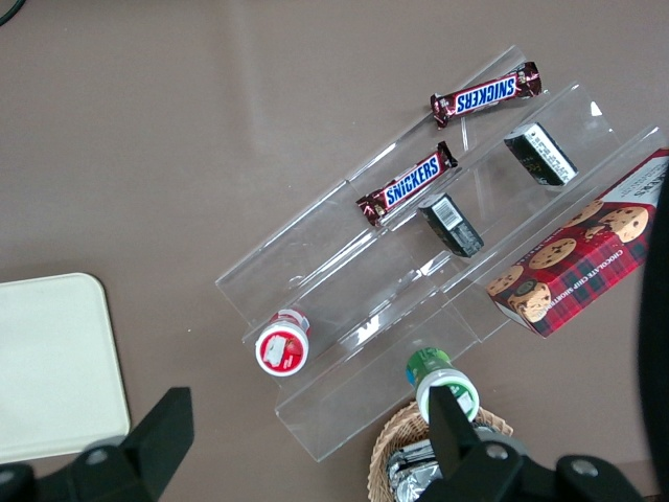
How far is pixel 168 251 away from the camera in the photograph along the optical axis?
1.884 ft

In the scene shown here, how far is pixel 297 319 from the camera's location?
1.564 ft

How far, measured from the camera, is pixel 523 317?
1.199 feet

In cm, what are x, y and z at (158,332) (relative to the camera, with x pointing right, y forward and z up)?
(-25.6, 58.4, -11.8)

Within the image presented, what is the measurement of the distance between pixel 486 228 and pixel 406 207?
12.2cm

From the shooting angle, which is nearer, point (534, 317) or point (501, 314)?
point (534, 317)

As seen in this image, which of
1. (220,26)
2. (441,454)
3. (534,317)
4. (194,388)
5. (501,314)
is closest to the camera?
(441,454)

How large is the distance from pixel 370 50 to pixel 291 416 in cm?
47.9

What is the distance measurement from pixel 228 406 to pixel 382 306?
26.2 centimetres

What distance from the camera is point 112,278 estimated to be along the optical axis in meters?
0.58

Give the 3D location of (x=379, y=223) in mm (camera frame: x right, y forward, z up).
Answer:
(49, 522, 31)

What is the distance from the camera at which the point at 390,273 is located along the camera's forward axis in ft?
1.91

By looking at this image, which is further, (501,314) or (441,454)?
(501,314)

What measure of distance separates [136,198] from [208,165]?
0.11m

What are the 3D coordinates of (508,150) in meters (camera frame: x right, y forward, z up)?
(0.225, 0.558, 0.131)

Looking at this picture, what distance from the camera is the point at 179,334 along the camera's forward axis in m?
0.58

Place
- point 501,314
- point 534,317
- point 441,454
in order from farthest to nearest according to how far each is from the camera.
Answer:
point 501,314 → point 534,317 → point 441,454

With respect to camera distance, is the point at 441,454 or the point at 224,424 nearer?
the point at 441,454

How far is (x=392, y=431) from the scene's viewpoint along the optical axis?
22.27 inches

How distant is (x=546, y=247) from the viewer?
0.43 metres

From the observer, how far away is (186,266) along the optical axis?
57.6 centimetres

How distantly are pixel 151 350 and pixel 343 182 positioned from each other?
359 millimetres

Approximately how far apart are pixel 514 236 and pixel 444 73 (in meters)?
0.24
